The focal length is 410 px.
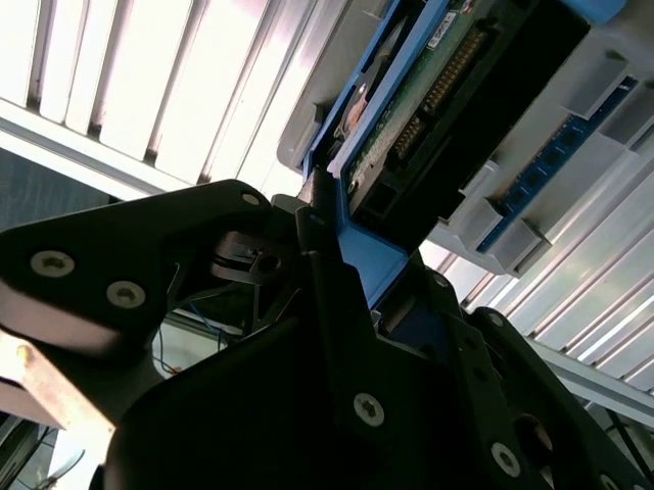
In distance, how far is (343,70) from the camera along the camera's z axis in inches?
9.84

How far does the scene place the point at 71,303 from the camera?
6.2cm

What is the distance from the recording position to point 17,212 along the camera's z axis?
1.242 m

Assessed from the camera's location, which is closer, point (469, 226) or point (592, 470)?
point (592, 470)

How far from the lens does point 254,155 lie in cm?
28.4

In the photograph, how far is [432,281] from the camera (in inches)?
4.81

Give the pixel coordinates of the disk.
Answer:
(460, 81)

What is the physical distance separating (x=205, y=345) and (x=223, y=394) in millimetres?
1322

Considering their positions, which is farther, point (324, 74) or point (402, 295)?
point (324, 74)

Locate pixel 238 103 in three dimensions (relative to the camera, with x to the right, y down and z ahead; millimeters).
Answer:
(-57, -92, 266)

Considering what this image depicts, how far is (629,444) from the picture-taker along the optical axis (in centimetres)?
144.2

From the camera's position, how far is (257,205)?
0.352ft

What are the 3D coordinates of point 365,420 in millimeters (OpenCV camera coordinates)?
(6, 27, 62)

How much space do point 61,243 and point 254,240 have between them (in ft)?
0.144

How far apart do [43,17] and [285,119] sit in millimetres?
155

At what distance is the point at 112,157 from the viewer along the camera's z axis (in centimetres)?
28.5

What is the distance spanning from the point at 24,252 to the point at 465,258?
299 millimetres
